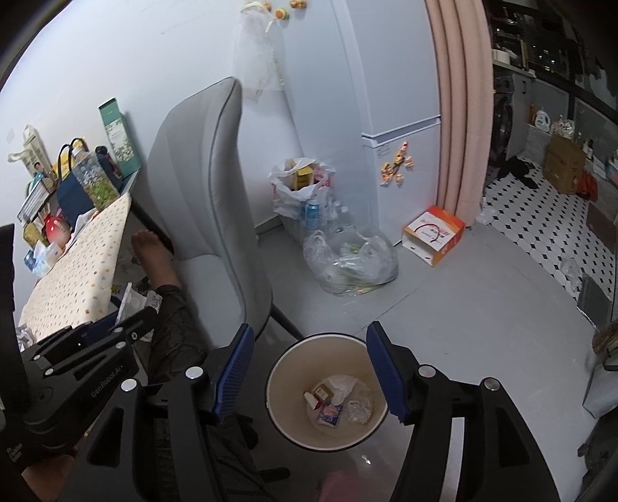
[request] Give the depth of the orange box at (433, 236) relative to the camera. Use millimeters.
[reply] Roughly 960 mm
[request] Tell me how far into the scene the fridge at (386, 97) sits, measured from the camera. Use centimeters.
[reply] Roughly 59.1 cm
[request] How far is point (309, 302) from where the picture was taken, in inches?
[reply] Roughly 40.1 in
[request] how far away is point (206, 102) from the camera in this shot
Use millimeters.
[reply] Roughly 355 mm
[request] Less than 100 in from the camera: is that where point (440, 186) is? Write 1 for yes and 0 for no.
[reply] 1
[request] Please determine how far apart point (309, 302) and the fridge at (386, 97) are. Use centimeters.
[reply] Roughly 85.6 cm
